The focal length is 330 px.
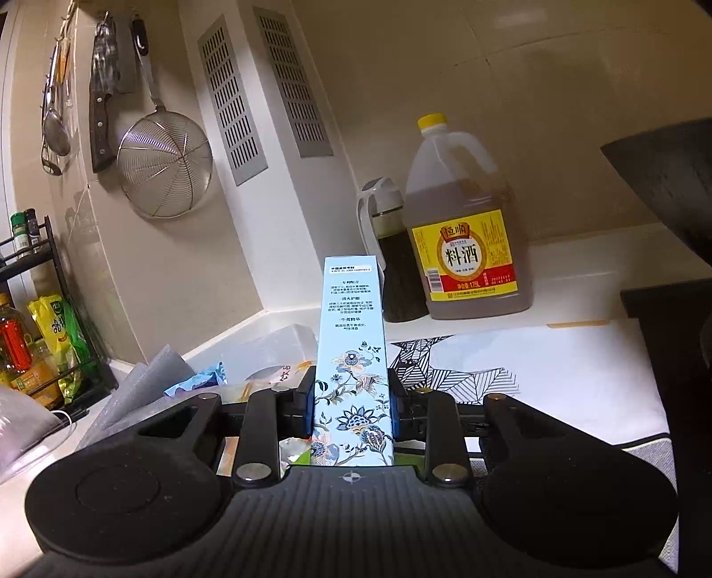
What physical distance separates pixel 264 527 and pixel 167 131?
0.488 meters

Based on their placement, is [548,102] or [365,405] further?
[548,102]

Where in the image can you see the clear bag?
(22,427)

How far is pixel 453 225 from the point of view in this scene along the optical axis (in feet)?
1.206

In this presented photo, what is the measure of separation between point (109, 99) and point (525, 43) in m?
0.594

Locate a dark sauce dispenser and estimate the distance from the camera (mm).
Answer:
[392, 262], 439 mm

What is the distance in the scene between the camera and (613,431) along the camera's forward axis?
13.6cm

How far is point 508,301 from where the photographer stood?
36.7 centimetres

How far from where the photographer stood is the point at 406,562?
36 mm

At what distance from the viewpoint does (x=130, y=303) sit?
14.79 inches

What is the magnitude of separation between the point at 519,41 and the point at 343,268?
1.434ft

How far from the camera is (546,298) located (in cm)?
37.4

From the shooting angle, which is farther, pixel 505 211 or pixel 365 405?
pixel 505 211

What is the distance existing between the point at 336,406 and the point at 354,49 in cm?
56.1

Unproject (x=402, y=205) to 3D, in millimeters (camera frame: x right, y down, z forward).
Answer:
(66, -129, 447)

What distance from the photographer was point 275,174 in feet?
1.450

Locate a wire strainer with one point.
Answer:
(165, 165)

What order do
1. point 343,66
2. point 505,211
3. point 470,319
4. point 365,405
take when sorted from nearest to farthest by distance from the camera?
point 365,405, point 505,211, point 470,319, point 343,66

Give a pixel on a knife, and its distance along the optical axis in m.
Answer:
(100,120), 0.314 m

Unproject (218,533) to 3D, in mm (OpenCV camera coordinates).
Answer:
(-21, 37, 39)

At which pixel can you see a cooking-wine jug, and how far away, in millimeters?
[463,240], 367 millimeters

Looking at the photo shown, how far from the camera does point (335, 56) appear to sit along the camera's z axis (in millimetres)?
467
